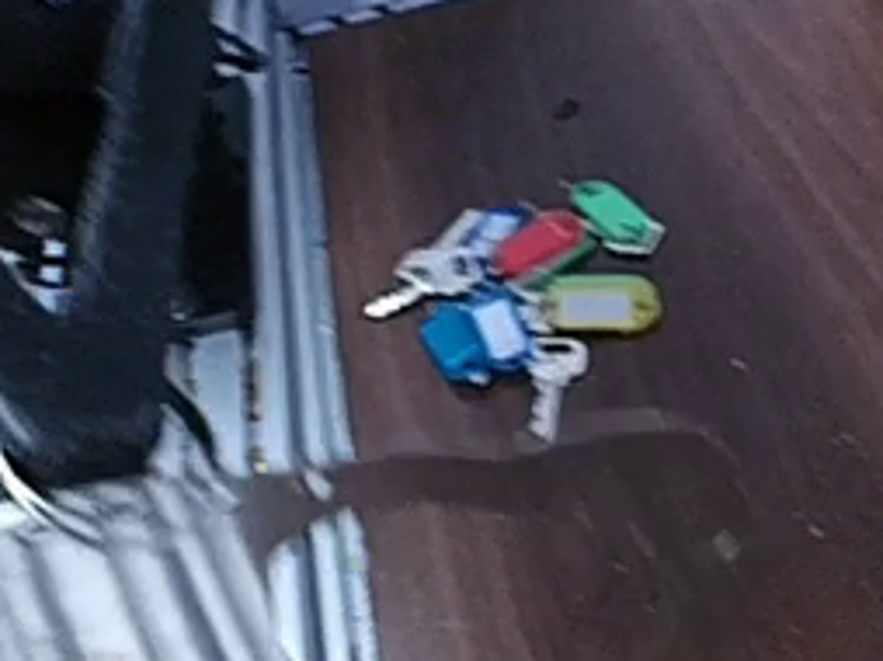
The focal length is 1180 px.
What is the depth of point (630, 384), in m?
0.485
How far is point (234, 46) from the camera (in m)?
0.717
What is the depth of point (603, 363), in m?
0.495
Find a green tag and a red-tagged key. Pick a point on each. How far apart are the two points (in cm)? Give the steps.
Green tag: pixel (617, 220), depth ≈ 54.8 cm
Red-tagged key: pixel (547, 241), depth ≈ 53.8 cm
Gap in the image plane ≈ 3.4 cm
Depth gap = 54.8 − 53.8 = 1.0 cm
Total distance = √(gap in the image plane² + depth gap²) = √(3.4² + 1.0²) = 3.5 cm
